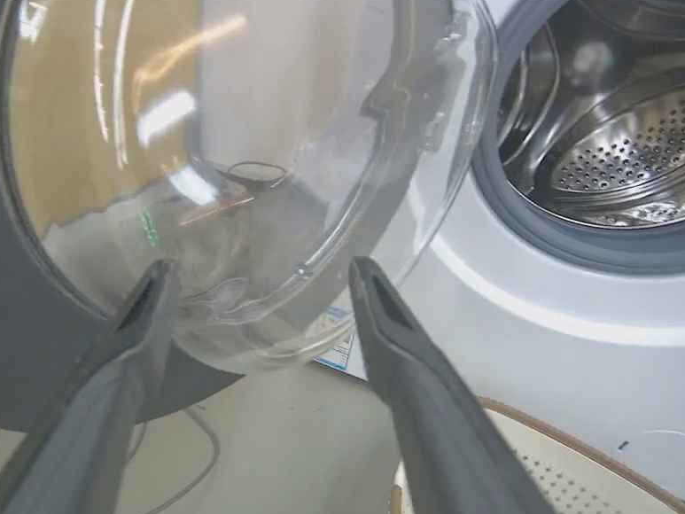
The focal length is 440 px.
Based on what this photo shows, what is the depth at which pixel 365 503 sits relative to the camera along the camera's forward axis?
575mm

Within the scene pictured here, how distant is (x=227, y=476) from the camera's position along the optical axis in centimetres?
56.9

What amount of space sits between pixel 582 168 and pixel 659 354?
39.5 centimetres

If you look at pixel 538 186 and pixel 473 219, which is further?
pixel 538 186

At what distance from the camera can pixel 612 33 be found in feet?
2.276

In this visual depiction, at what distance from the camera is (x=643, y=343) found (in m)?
0.532

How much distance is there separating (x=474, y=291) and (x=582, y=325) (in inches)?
4.95

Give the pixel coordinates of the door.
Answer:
(207, 141)

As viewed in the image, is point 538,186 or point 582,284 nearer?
point 582,284

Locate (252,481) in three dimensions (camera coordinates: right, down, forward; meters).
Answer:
(-0.121, 0.301, 0.570)

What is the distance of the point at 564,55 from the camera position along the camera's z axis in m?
0.740

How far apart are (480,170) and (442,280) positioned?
14.3cm

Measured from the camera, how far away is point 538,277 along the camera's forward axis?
1.790 feet

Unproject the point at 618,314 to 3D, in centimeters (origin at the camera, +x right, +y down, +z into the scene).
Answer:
(31.0, 6.5, 53.7)

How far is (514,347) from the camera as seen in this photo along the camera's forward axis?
0.587 metres

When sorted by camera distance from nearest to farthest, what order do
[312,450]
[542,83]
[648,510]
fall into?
[648,510]
[312,450]
[542,83]

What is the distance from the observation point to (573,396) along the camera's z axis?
1.962 ft

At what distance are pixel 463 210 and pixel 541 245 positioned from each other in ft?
0.308
